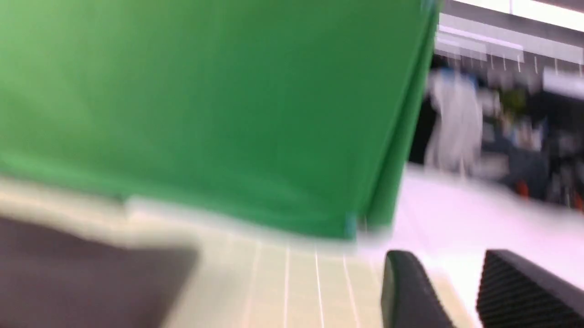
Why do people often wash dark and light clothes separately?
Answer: To stop dye from bleeding onto light clothes
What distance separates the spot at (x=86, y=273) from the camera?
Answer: 51 cm
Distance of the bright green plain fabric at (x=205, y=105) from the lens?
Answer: 68 cm
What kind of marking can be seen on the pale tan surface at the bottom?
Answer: It has thin, straight, lighter lines running along it.
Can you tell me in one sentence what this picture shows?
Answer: A blurry close view of a large green sheet-like object above a pale surface, with a dark object at the lower left, two dark gripper fingers at the lower right and a cluttered background.
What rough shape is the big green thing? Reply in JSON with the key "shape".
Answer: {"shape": "rectangular"}
